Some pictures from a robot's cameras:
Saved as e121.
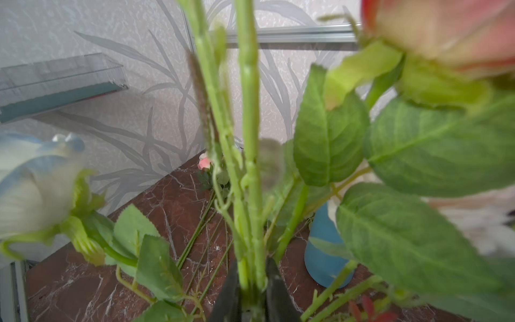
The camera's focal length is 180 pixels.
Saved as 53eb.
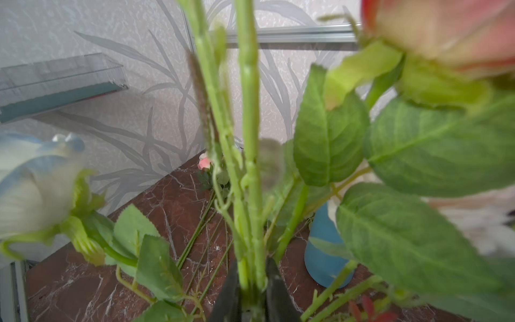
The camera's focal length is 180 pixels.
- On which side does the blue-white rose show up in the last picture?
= left
